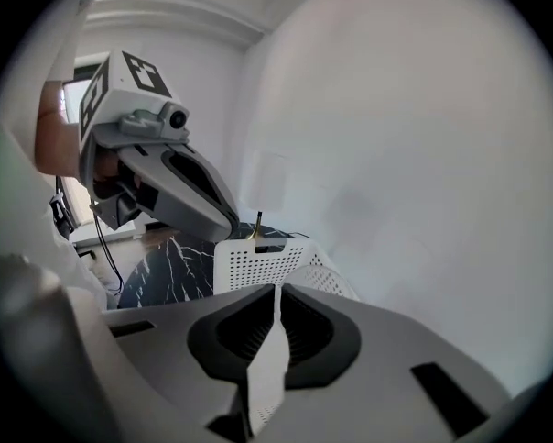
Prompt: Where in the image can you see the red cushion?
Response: I don't see any red cushion in this image.

Prompt: What's the z-distance of the point at (287,259) from the camera?
Response: 37.6 cm

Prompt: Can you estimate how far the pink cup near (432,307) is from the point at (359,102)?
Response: I can't see the pink cup here.

Prompt: Give a pixel on the basket, and its distance along the optical axis in cm.
Response: (264,265), 36.3 cm

